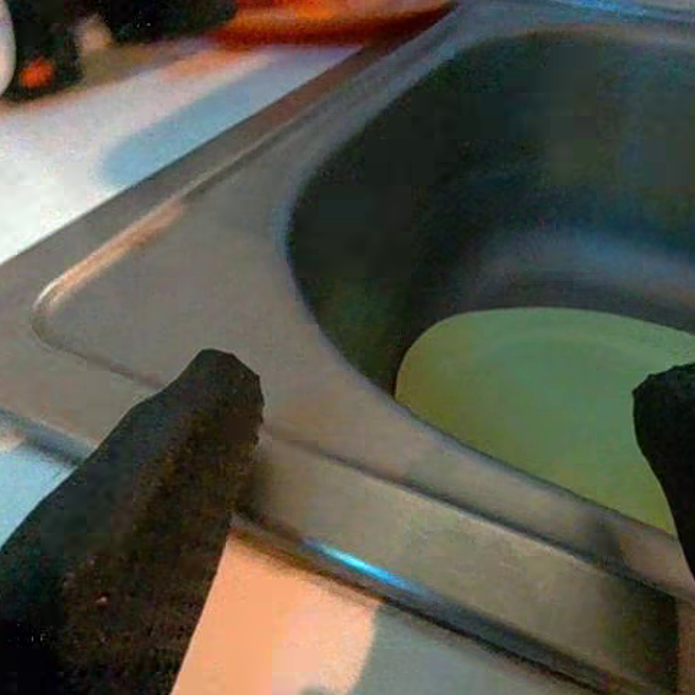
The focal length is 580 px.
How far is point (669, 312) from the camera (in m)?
0.41
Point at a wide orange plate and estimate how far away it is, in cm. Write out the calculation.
Location: (293, 22)
Edge pixels: (230, 21), (426, 21)
Apparent size = 426 - 230 = 196 px
Actual size ≈ 10.2 cm
Distance = focal length · actual size / apparent size = 580 · 10.2 / 196 = 30.2 cm
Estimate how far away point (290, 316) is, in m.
0.14
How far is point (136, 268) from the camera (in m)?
0.15
